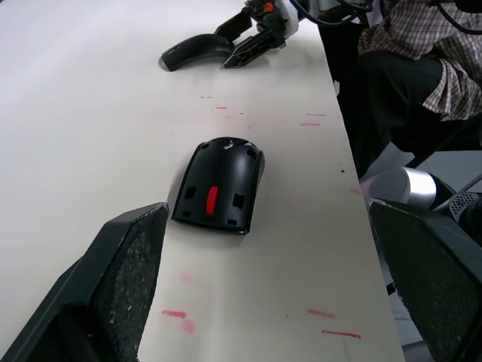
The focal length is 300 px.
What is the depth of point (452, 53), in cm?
79.7
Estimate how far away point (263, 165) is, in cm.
27.0
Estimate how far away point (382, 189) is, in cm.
44.9
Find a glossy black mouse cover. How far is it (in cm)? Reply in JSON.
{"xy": [216, 195], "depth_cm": 21.2}
